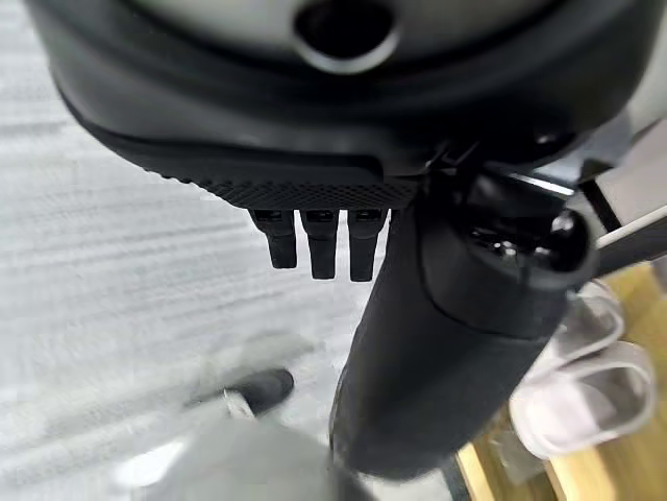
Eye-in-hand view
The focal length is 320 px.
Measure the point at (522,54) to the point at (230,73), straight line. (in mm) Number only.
43
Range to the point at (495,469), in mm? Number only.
528
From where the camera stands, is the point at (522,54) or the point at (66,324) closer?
point at (522,54)
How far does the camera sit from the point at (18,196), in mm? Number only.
490
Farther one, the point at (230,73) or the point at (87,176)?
point at (87,176)
